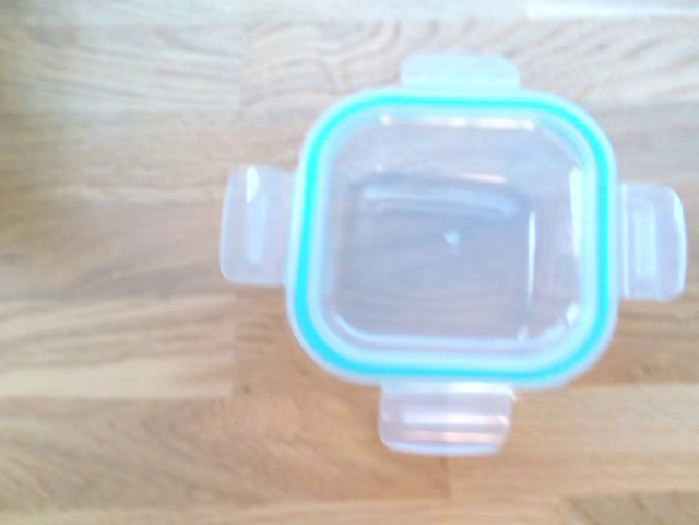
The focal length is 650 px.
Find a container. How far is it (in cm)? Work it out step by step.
Location: (454, 240)
Edges: (311, 358), (591, 119)
Span in the image = √((591 − 311)² + (358 − 119)²) = 368 px
True span ≈ 18.6 cm
Distance from the camera = focal length × true span ÷ span in the image = 650 × 18.6 ÷ 368 = 32.9 cm
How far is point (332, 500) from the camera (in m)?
0.297
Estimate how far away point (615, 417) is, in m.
0.306
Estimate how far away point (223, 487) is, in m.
0.298
